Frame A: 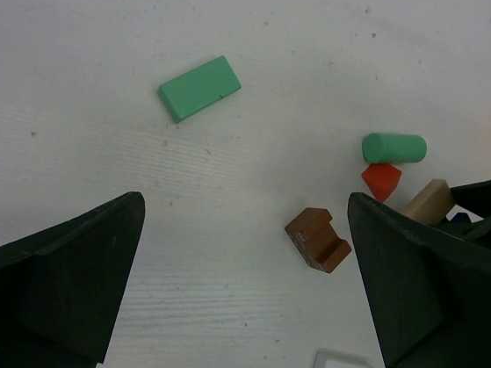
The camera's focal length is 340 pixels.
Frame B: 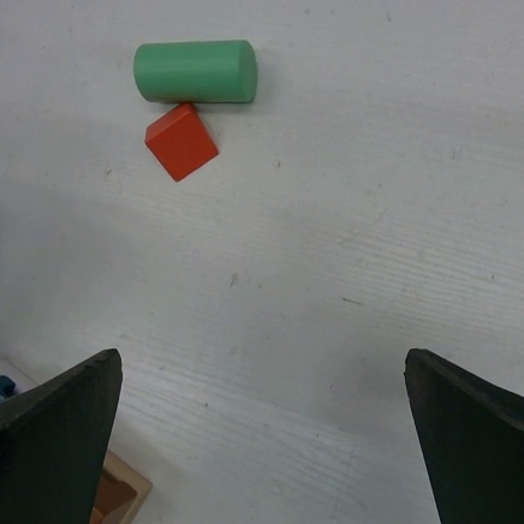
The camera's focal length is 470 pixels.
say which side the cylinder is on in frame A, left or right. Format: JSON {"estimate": "right"}
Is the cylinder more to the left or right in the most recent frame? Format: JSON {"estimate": "left"}
